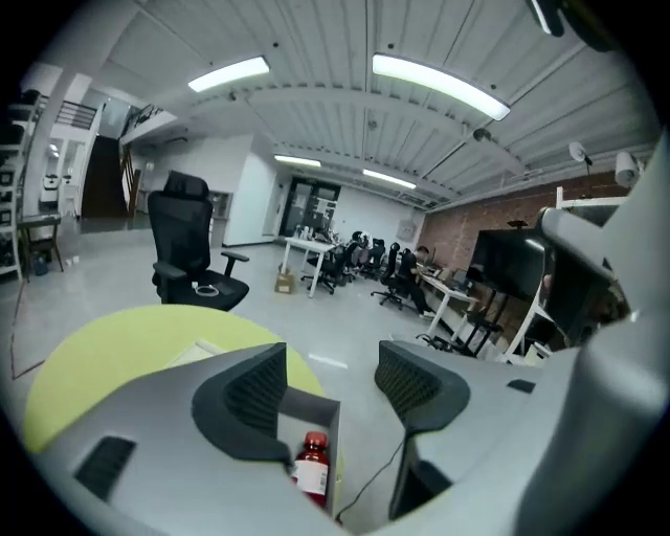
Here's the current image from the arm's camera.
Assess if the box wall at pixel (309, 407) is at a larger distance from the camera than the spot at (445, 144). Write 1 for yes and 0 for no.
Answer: 0
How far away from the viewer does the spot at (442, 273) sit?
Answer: approximately 270 cm
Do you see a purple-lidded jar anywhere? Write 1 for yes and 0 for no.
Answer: 0
